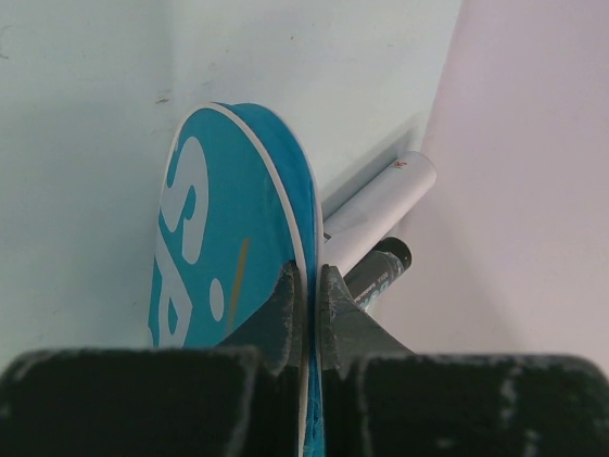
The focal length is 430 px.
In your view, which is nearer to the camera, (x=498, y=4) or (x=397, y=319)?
(x=498, y=4)

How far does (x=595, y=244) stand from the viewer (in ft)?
1.896

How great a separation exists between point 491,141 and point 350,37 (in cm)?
32.2

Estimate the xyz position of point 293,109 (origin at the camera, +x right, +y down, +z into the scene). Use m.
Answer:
(-0.010, -0.111, 0.394)

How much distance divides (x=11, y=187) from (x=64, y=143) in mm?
36

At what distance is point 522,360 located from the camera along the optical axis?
0.034 metres

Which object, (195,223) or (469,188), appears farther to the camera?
(469,188)

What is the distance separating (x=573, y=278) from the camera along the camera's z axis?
616 millimetres

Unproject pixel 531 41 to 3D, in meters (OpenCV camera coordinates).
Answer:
(0.297, -0.245, 0.538)

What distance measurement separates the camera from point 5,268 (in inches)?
10.10

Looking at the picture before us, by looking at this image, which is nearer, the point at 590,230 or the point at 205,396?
the point at 205,396

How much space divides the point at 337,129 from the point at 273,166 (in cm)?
31.3

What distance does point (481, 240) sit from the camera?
69.4 centimetres

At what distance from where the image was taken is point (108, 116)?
0.260 m

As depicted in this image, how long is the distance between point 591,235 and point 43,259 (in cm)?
64.4

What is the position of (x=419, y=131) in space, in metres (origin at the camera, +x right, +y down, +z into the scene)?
(0.181, -0.152, 0.660)

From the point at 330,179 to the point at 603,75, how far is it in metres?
0.359

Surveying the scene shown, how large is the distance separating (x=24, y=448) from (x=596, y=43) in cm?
64.0

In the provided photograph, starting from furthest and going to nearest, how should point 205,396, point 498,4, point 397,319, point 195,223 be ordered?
point 397,319
point 498,4
point 195,223
point 205,396

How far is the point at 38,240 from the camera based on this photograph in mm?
264

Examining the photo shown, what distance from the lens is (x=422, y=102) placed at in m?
0.613

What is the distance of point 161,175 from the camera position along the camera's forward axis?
12.25 inches

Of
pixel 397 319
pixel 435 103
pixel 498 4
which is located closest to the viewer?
pixel 498 4
